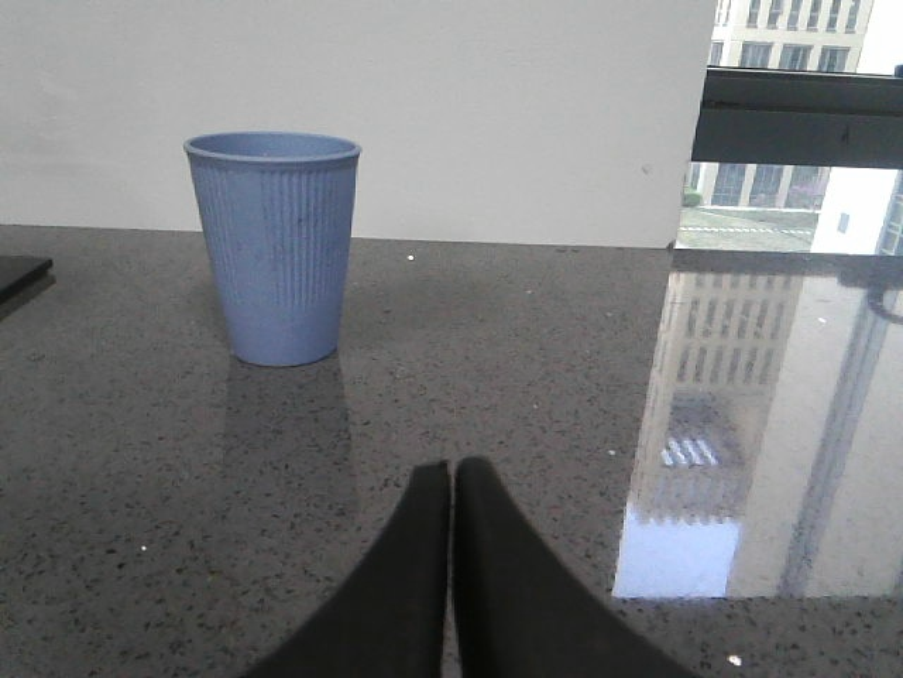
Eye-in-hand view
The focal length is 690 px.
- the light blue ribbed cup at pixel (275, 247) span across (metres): 0.066
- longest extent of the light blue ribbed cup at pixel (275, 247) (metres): 0.124
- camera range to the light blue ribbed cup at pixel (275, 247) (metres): 0.315
